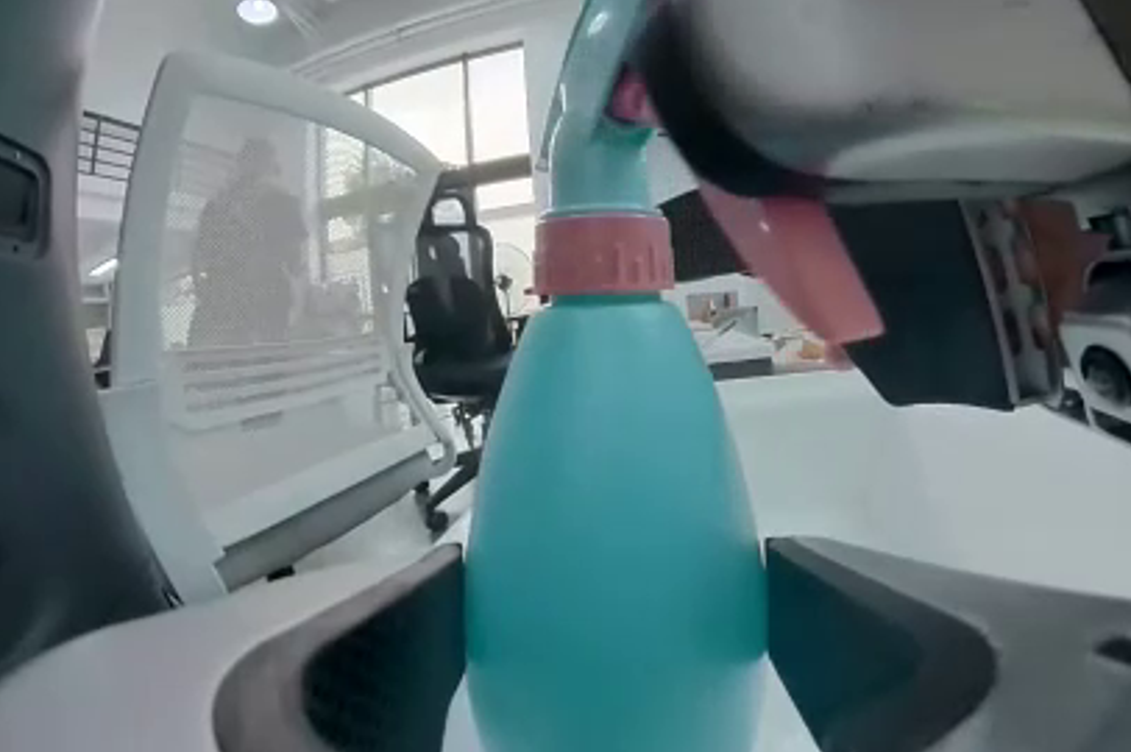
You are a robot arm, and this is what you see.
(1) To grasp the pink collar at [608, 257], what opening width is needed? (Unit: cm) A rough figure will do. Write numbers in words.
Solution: Two centimetres.
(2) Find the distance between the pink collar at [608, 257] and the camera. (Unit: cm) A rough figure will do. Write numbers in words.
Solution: Ten centimetres.
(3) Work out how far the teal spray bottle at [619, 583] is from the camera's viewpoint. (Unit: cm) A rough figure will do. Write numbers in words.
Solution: Eight centimetres.
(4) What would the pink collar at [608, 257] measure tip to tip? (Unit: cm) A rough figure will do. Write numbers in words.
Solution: Three centimetres.
